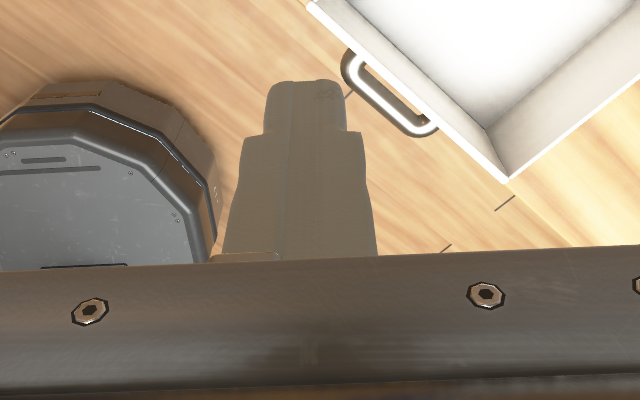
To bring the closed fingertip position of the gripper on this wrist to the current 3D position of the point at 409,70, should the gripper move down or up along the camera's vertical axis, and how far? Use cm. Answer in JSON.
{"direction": "up", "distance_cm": 6.0}

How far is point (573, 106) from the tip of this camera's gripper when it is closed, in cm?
26.2

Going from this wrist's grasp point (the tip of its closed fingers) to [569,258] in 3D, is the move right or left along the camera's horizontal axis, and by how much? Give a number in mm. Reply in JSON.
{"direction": "right", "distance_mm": 37}

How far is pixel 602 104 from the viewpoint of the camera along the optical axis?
1.127ft

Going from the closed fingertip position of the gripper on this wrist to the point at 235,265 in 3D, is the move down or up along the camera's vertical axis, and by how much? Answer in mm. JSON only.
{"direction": "down", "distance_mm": 34}

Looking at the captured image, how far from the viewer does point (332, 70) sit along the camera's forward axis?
1205 millimetres

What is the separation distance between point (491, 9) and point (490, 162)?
0.104 metres

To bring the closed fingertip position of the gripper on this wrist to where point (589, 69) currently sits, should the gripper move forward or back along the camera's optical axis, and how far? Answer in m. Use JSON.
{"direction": "forward", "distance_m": 0.210}

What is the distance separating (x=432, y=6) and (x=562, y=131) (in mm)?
117

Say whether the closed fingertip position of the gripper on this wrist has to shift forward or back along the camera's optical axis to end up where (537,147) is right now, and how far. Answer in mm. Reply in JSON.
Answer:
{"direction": "forward", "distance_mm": 205}

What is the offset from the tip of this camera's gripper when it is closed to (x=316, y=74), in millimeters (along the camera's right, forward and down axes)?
(-4, 1048, -242)

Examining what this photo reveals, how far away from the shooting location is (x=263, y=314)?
7.1cm

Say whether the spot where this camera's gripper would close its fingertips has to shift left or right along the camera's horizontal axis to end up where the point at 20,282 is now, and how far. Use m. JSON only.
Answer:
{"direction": "left", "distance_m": 0.037}

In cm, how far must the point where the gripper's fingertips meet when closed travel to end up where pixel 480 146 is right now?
24.1

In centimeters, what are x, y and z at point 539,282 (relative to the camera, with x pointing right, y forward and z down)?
(2.8, 7.3, 1.1)

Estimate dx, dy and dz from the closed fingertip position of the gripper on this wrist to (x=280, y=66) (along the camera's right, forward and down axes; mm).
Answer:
(-80, 1038, -256)

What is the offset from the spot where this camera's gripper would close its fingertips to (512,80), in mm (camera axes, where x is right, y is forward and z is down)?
(141, 246, -60)

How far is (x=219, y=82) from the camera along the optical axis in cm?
122.1

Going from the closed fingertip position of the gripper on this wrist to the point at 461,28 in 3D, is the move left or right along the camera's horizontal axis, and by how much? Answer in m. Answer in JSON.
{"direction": "right", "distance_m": 0.100}

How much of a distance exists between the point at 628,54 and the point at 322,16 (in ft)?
0.630
